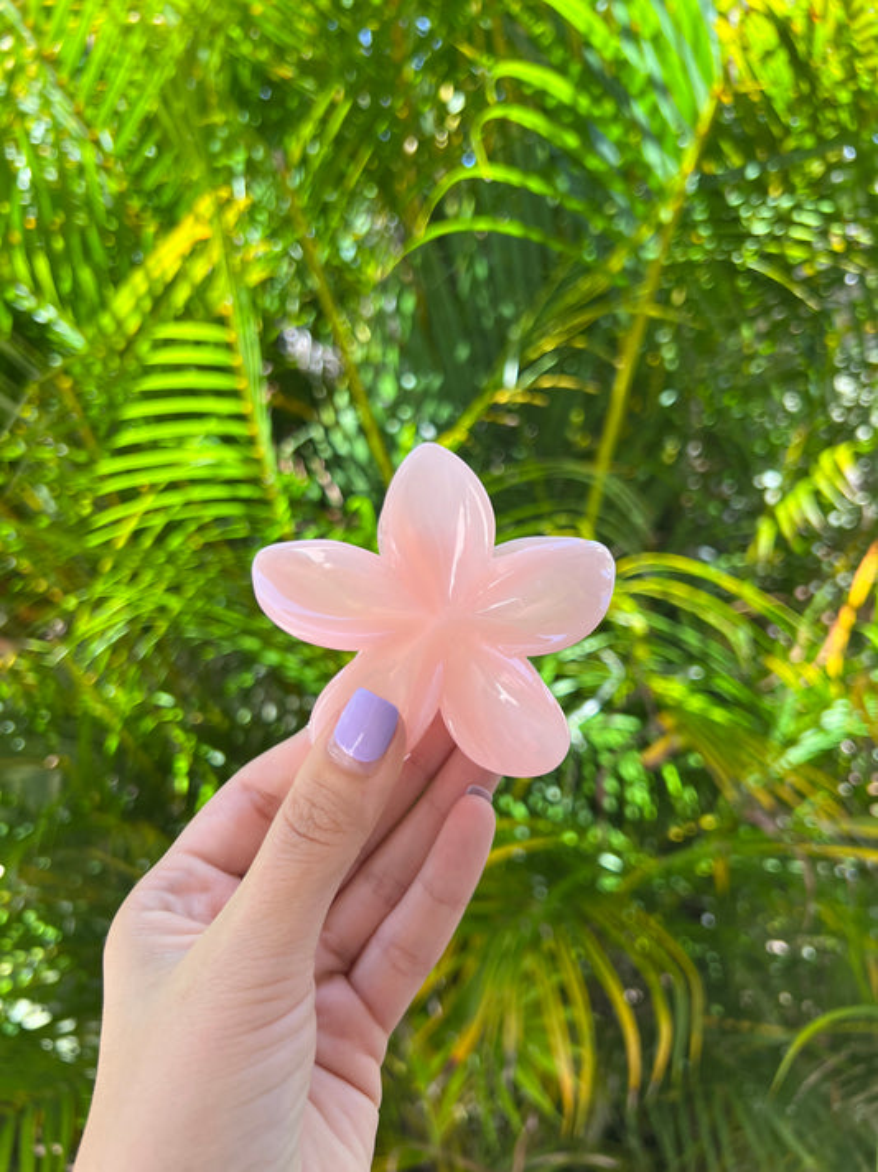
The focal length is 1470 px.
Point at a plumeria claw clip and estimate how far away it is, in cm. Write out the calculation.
Pixel: (445, 615)
Edge pixels: (267, 546), (564, 717)
Span in the image = sqrt((564 - 267)^2 + (717 - 546)^2) = 343 px
True span: about 7.4 cm
Depth = focal length * true span / span in the image = 1470 * 7.4 / 343 = 31.7 cm
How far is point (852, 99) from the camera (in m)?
0.409
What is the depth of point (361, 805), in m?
0.301
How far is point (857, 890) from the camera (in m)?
0.461
